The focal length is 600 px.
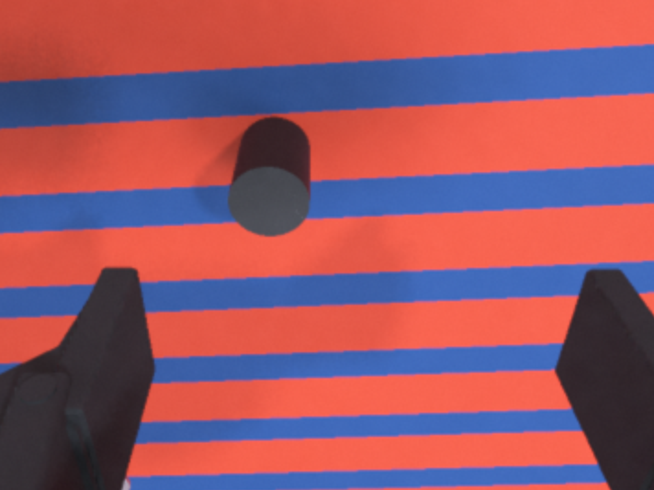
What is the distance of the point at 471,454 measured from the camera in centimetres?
23.8

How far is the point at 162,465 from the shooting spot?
0.240 metres

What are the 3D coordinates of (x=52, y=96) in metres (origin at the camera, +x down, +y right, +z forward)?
(-0.038, -0.070, 0.149)

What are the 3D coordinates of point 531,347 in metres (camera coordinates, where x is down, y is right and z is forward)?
(0.034, 0.068, 0.204)

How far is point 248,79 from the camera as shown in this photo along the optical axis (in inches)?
5.81

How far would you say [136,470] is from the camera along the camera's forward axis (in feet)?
0.793

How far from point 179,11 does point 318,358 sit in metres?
0.120

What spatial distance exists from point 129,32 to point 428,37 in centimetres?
7.2

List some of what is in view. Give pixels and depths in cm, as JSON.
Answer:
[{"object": "cap", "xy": [270, 178], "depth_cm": 13.3}]

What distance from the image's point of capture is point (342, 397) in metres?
0.218

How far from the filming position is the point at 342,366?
20.8cm

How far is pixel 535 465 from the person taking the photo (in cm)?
24.2

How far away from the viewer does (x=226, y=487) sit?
24.9 cm

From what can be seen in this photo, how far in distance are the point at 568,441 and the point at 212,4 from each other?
20.0 cm
